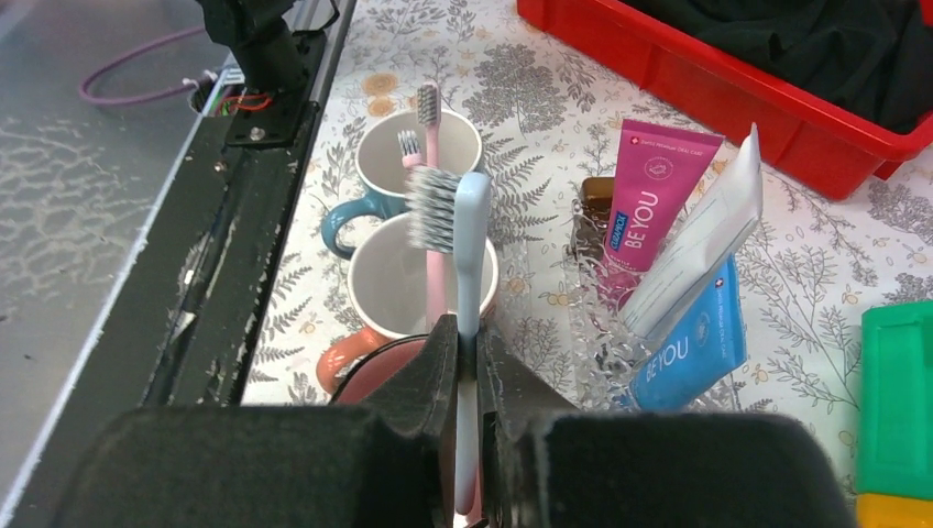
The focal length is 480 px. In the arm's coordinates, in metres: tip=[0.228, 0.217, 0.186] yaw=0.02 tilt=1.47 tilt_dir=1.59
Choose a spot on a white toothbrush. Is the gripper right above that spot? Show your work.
White toothbrush: at (464, 193)
Where the gripper would land: (468, 328)
Gap right in the picture ≈ 0.003 m
Gap up in the picture ≈ 0.003 m
Picture right, in the arm's axes = (cos(yaw), sin(yaw)) = (cos(0.02), sin(0.02)) = (1.000, 0.020)
Picture up, in the arm's axes = (-sin(yaw), cos(yaw)) = (-0.020, 1.000)
Move = gap right × picture right + gap up × picture up = 0.003 × (1.000, 0.020) + 0.003 × (-0.020, 1.000) = (0.003, 0.003) m
Target = tip + move = (0.228, 0.217) + (0.003, 0.003) = (0.231, 0.220) m
Distance to move = √(0.003² + 0.003²) = 0.004 m
Lined up (within 0.02 m)? 0.004 < 0.02, so yes
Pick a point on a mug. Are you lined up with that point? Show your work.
Mug: at (377, 158)
Where the gripper would land: (468, 328)
Gap right in the picture ≈ -0.067 m
Gap up in the picture ≈ 0.176 m
Picture right, in the arm's axes = (cos(yaw), sin(yaw)) = (cos(0.02), sin(0.02)) = (1.000, 0.020)
Picture up, in the arm's axes = (-sin(yaw), cos(yaw)) = (-0.020, 1.000)
Move = gap right × picture right + gap up × picture up = -0.067 × (1.000, 0.020) + 0.176 × (-0.020, 1.000) = (-0.071, 0.175) m
Target = tip + move = (0.228, 0.217) + (-0.071, 0.175) = (0.157, 0.392) m
Distance to move = √((-0.071)² + 0.175²) = 0.189 m
Lined up (within 0.02 m)? 0.189 ≥ 0.02, so no
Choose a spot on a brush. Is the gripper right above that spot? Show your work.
Brush: at (429, 94)
Where the gripper would land: (468, 328)
Gap right in the picture ≈ -0.019 m
Gap up in the picture ≈ 0.132 m
Picture right, in the arm's axes = (cos(yaw), sin(yaw)) = (cos(0.02), sin(0.02)) = (1.000, 0.020)
Picture up, in the arm's axes = (-sin(yaw), cos(yaw)) = (-0.020, 1.000)
Move = gap right × picture right + gap up × picture up = -0.019 × (1.000, 0.020) + 0.132 × (-0.020, 1.000) = (-0.022, 0.132) m
Target = tip + move = (0.228, 0.217) + (-0.022, 0.132) = (0.206, 0.349) m
Distance to move = √((-0.022)² + 0.132²) = 0.134 m
Lined up (within 0.02 m)? 0.134 ≥ 0.02, so no
